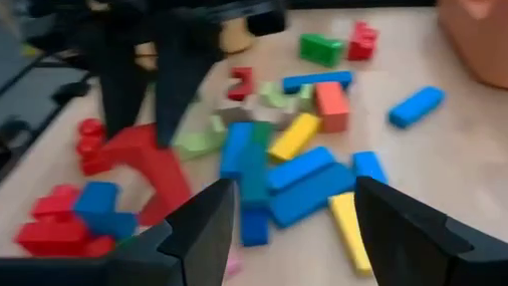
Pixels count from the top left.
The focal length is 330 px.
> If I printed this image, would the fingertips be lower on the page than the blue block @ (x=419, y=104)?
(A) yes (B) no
A
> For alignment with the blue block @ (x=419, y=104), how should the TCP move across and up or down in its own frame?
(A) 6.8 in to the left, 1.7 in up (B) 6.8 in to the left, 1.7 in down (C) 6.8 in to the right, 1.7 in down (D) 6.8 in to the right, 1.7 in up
C
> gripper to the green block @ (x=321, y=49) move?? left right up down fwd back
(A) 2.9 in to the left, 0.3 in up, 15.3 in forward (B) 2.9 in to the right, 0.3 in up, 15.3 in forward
B
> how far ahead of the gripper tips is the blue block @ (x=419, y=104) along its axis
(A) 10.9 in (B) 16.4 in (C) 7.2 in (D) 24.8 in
A
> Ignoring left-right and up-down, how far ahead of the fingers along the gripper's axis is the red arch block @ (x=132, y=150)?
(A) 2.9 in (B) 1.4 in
A
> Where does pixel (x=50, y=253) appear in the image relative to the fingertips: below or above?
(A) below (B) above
A
